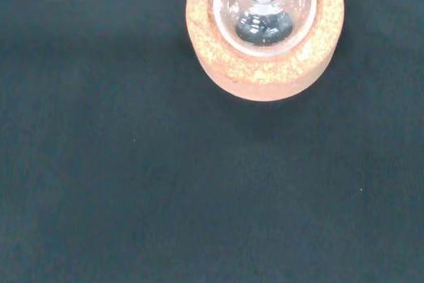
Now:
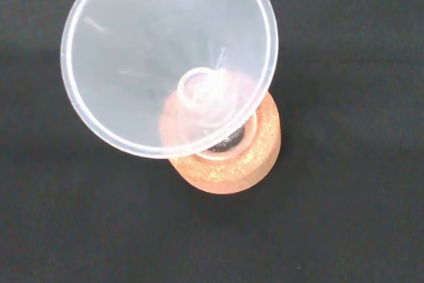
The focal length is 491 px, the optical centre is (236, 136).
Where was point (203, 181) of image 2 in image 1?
[246, 82]
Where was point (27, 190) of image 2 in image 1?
[12, 95]
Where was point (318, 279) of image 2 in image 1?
[385, 202]
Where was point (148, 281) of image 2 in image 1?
[175, 206]
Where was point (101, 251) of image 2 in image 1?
[113, 171]
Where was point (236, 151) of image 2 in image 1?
[288, 45]
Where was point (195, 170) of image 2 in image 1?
[236, 69]
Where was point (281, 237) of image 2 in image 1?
[339, 153]
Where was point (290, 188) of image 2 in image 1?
[349, 93]
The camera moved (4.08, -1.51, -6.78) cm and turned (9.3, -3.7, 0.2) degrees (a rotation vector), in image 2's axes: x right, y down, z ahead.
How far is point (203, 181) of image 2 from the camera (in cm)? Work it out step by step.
In image 1: (246, 82)
Lens distortion: small
Corrected for the turn = (246, 82) rotated by (-9.3, 3.7, -0.2) degrees = (278, 162)
Disparity in x = 278 - 203 = 75 px
Pixels from centre = 278 - 236 = 42 px
Depth = (focal length * move right - pixels from centre * move ahead) / disparity = (491 * 4.08 - 42 * (-6.78)) / 75 = (2003.28 - (-284.76)) / 75 = 2288.04 / 75 = 30.5 cm
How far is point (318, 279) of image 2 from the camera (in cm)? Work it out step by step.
In image 1: (385, 202)
Lens distortion: small
Corrected for the turn = (385, 202) rotated by (-9.3, 3.7, -0.2) degrees = (427, 288)
Disparity in x = 427 - 318 = 109 px
Pixels from centre = 427 - 236 = 191 px
Depth = (focal length * move right - pixels from centre * move ahead) / disparity = (491 * 4.08 - 191 * (-6.78)) / 109 = (2003.28 - (-1294.98)) / 109 = 3298.26 / 109 = 30.3 cm
